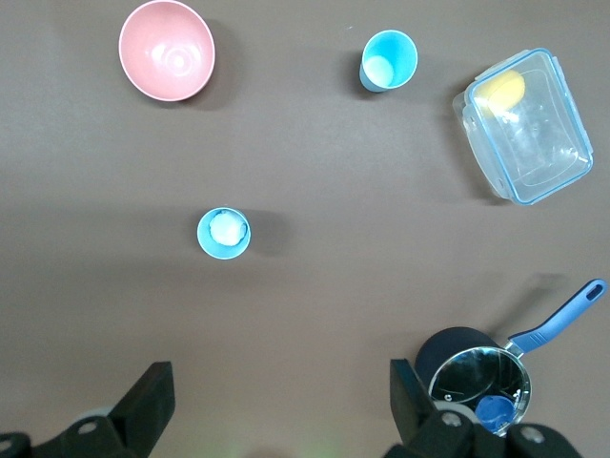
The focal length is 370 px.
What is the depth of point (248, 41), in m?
0.56
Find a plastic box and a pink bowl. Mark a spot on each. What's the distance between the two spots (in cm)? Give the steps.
Plastic box: at (518, 112), depth: about 54.6 cm
Pink bowl: at (166, 42), depth: about 54.8 cm
Offset across the image: about 53.6 cm
Depth offset = 54.8 - 54.6 = 0.2 cm
Straight-line distance = sqrt(offset across the image^2 + depth offset^2) = sqrt(53.6^2 + 0.2^2) = 53.6 cm
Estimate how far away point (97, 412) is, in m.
0.67
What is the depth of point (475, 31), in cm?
57.4
